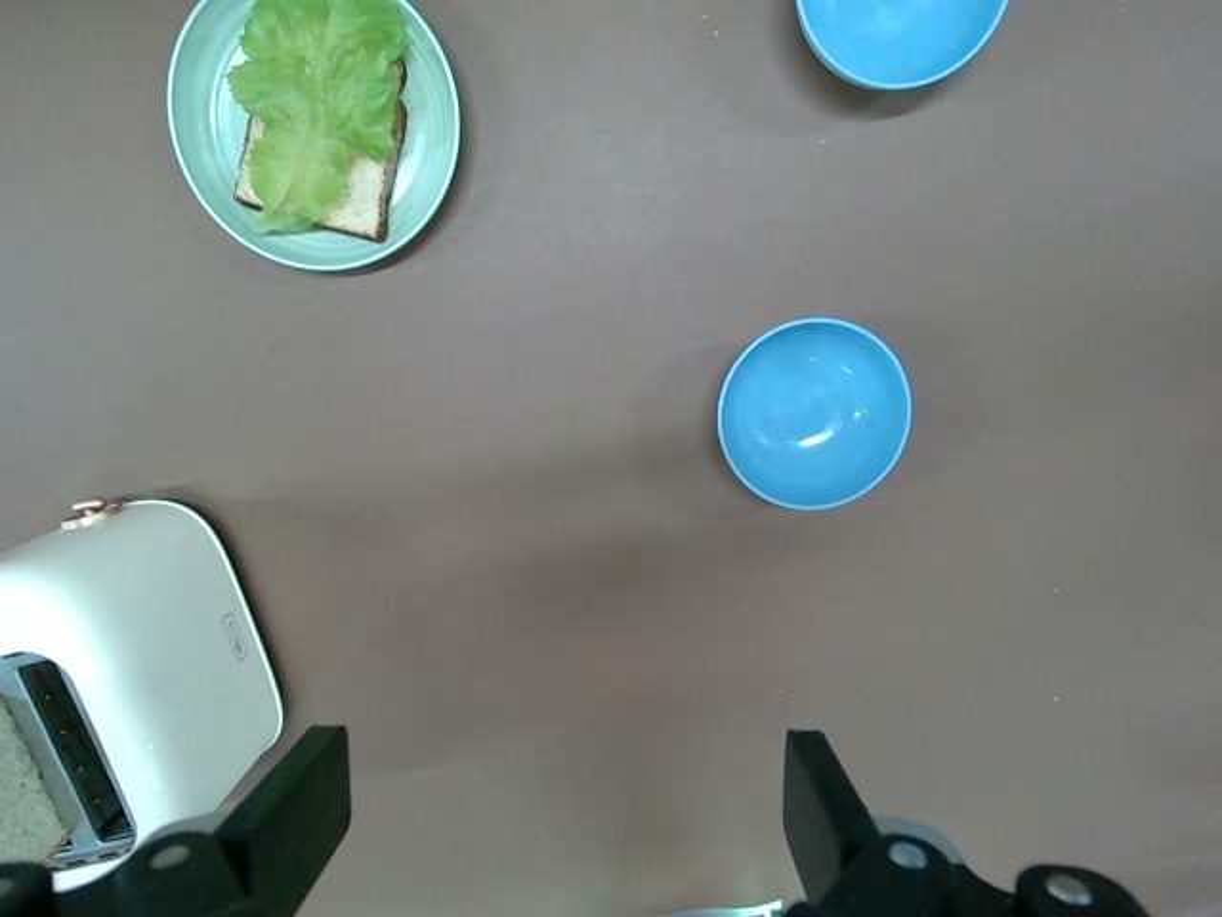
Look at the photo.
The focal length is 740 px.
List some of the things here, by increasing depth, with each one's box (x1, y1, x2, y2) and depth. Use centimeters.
- white toaster: [0, 501, 283, 890]; 45.7 cm
- green lettuce leaf: [229, 0, 407, 231]; 48.5 cm
- light green plate: [168, 0, 460, 271]; 51.1 cm
- bread slice: [235, 61, 409, 243]; 51.9 cm
- blue bowl: [718, 319, 913, 510]; 55.0 cm

